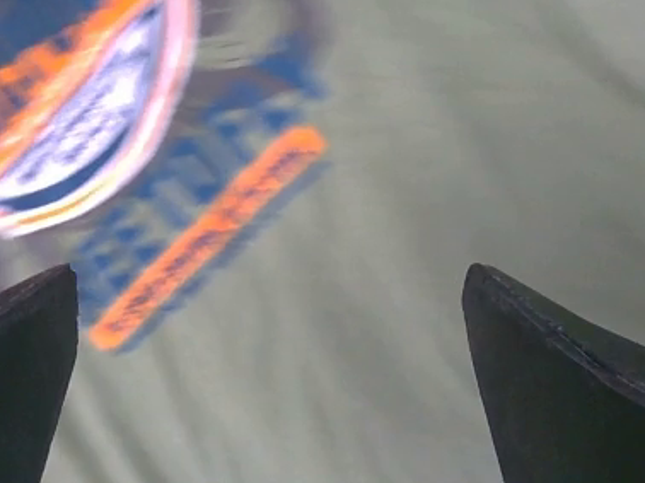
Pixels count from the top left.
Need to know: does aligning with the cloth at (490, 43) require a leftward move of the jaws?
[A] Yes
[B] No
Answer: B
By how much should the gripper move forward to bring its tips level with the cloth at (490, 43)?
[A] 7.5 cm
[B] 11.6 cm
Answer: B
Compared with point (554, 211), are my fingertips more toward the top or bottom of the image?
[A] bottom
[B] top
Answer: A
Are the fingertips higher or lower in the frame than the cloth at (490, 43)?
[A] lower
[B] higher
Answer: A
